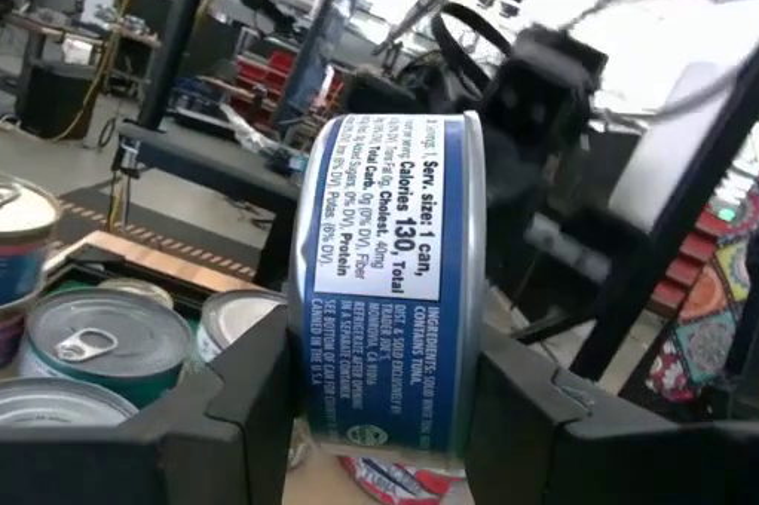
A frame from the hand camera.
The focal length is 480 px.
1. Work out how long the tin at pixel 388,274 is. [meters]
I make the tin at pixel 388,274 about 0.066 m.
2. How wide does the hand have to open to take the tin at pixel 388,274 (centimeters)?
About 3.3 cm across.
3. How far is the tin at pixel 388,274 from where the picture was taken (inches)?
Maybe 3.2 in.
